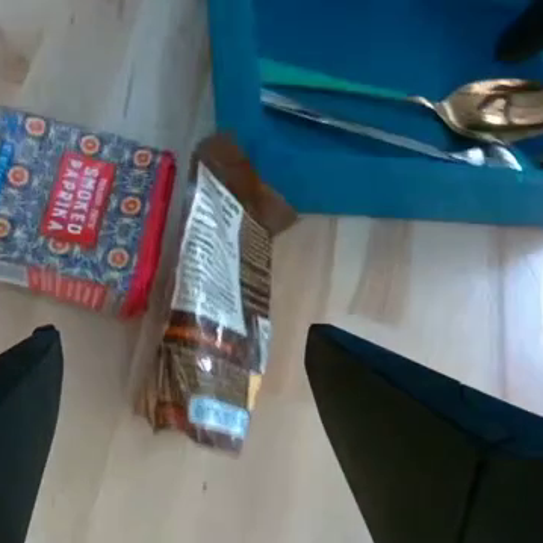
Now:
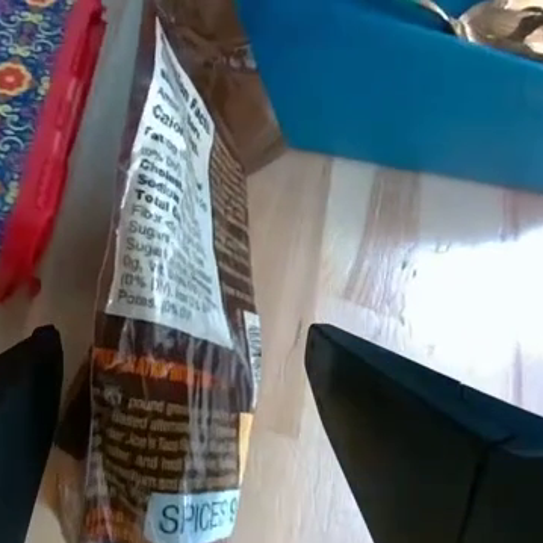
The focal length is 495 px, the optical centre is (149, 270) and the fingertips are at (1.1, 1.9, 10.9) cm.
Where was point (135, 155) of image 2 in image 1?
[186, 231]
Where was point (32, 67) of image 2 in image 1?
[141, 198]
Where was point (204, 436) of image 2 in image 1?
[225, 375]
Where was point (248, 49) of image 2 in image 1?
[256, 171]
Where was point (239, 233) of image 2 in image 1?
[262, 272]
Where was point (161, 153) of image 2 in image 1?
[201, 229]
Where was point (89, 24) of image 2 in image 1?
[168, 173]
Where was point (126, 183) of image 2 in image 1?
[181, 245]
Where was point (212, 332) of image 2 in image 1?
[232, 324]
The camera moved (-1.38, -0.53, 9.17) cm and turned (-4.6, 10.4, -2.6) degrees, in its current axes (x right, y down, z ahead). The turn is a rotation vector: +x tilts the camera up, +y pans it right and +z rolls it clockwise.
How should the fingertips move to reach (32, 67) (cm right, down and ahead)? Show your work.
Same point in image 1: (141, 198)
Lens distortion: small
With the camera's turn undone = (141, 198) rotated by (4.6, -10.4, 2.6) degrees = (53, 153)
Disparity in y = 153 - 67 = 86 px
Pixels from centre = 153 - 270 = -117 px
Depth = (focal length * move down - pixels from centre * move ahead) / disparity = (495 * (-0.53) - (-117) * 9.17) / 86 = (-262.35 - (-1072.89)) / 86 = 810.54 / 86 = 9.4 cm
Right of the camera = (x - centre x) * depth / focal length = (32 - 149) * 9.4 / 495 = -2.2 cm
Down from the camera = (y - centre y) * depth / focal length = (67 - 270) * 9.4 / 495 = -3.9 cm
From the fingertips = (right, down, depth) - fingertips = (-2.2, -3.9, 9.4) - (1.1, 1.9, 10.9) = (-3.3, -5.8, -1.5) cm
Would the fingertips close on that exact spot? no
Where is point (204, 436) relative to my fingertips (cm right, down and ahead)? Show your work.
Same point in image 1: (225, 375)
Lens distortion: small
With the camera's turn undone = (225, 375) rotated by (4.6, -10.4, 2.6) degrees = (130, 334)
Disparity in y = 334 - 436 = -102 px
Pixels from centre = 334 - 270 = 64 px
Depth = (focal length * move down - pixels from centre * move ahead) / disparity = (495 * (-0.53) - 64 * 9.17) / (-102) = (-262.35 - 586.88) / (-102) = -849.23 / (-102) = 8.3 cm
Right of the camera = (x - centre x) * depth / focal length = (204 - 149) * 8.3 / 495 = 0.9 cm
Down from the camera = (y - centre y) * depth / focal length = (436 - 270) * 8.3 / 495 = 2.8 cm
From the fingertips = (right, down, depth) - fingertips = (0.9, 2.8, 8.3) - (1.1, 1.9, 10.9) = (-0.2, 0.9, -2.6) cm
Would the fingertips close on that exact spot? maybe
